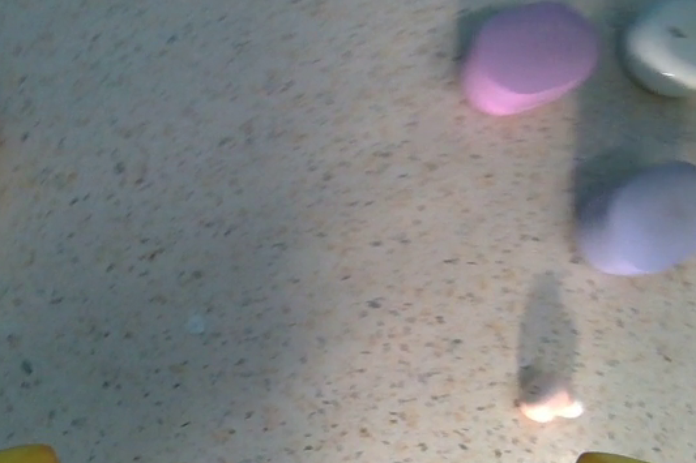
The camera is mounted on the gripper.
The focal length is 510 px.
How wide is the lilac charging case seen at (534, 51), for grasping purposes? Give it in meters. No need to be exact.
Approximately 0.04 m.

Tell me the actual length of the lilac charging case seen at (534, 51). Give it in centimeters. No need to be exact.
Around 6 cm long.

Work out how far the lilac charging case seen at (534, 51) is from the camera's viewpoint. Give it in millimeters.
Close to 214 mm.

